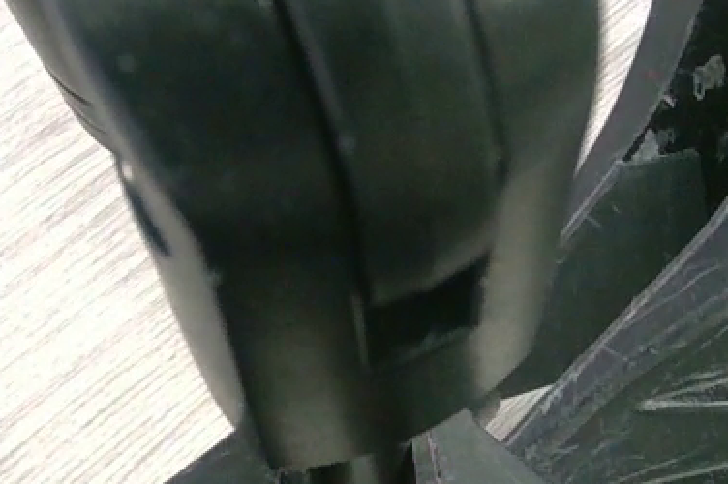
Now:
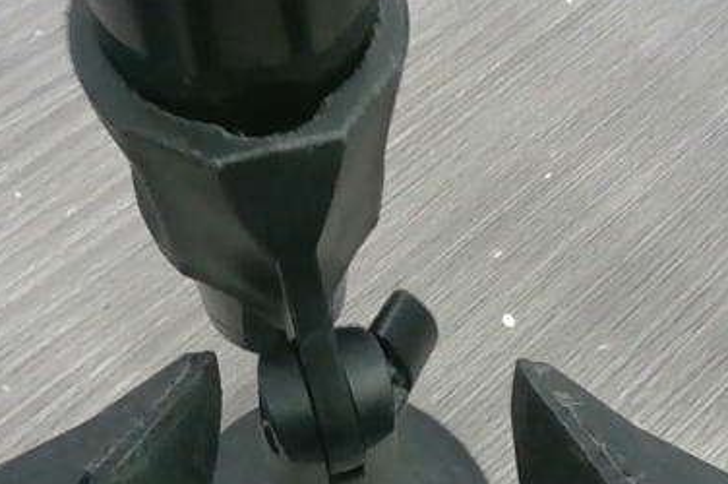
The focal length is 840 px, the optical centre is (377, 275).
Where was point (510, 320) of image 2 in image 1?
hidden
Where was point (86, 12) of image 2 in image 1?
moved
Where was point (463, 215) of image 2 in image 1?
hidden
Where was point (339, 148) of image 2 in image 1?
moved
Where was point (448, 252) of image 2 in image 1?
hidden
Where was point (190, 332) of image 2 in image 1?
hidden
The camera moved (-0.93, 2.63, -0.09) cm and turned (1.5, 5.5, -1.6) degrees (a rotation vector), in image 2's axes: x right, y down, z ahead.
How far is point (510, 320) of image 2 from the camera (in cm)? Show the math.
Same point in image 1: hidden, so can't triangulate
Depth by eye ≈ 32.5 cm
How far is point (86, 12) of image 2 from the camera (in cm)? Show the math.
Same point in image 1: it moved, so can't triangulate
Depth by eye ≈ 9.2 cm
